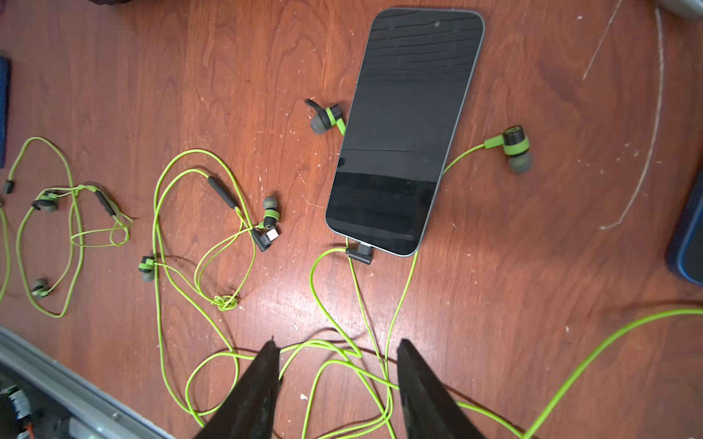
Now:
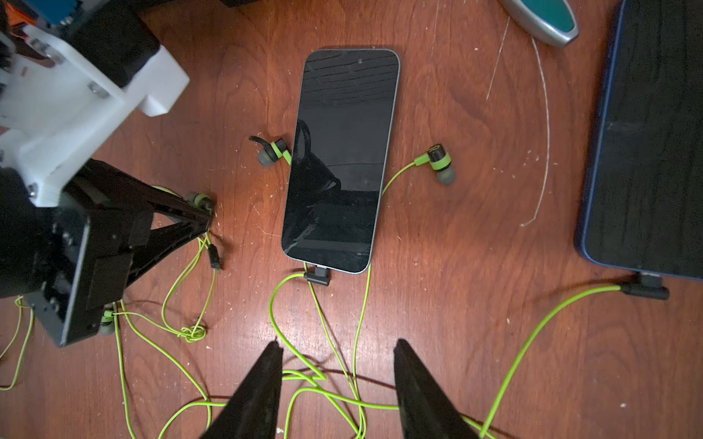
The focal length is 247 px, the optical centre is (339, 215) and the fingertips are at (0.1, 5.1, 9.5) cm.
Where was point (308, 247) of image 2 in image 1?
[353, 223]
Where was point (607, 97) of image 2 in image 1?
out of view
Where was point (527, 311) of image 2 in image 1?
[592, 322]
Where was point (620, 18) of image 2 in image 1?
out of view
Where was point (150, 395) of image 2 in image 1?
[183, 343]
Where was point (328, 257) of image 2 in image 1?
[373, 235]
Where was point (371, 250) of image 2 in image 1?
[422, 234]
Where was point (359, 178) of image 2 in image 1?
[419, 156]
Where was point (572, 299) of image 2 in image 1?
[651, 317]
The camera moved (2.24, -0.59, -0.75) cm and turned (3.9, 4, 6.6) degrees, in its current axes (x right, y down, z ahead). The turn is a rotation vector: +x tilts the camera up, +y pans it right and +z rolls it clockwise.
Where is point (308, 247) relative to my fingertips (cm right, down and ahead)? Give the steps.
Same point in image 1: (353, 223)
Lens distortion: small
With the camera's turn undone = (353, 223) rotated by (-3.9, -4, -6.6) degrees = (338, 239)
Disparity in x = 338 - 308 = 30 px
Pixels from centre = 338 - 339 = -1 px
Depth = (focal length × move right - pixels from centre × move ahead) / disparity = (247 × 2.24 - (-1) × (-0.75)) / 30 = (553.28 - 0.75) / 30 = 552.53 / 30 = 18.4 cm
Right of the camera ≈ -2.3 cm
Down from the camera ≈ 2.2 cm
Offset = (right, down, depth) - fingertips = (-2.3, 2.2, 18.4) - (0.1, 5.1, 9.5) = (-2.4, -2.9, 8.9) cm
Would the fingertips close on that exact spot? no
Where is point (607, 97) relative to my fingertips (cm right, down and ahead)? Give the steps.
Same point in image 1: out of view, so can't triangulate
Estimated depth ≈ 13.5 cm
Right of the camera ≈ 14.7 cm
Down from the camera ≈ -6.0 cm
Offset = (right, down, depth) - fingertips = (14.7, -6.0, 13.5) - (0.1, 5.1, 9.5) = (14.6, -11.1, 4.0) cm
Would the fingertips close on that exact spot? no
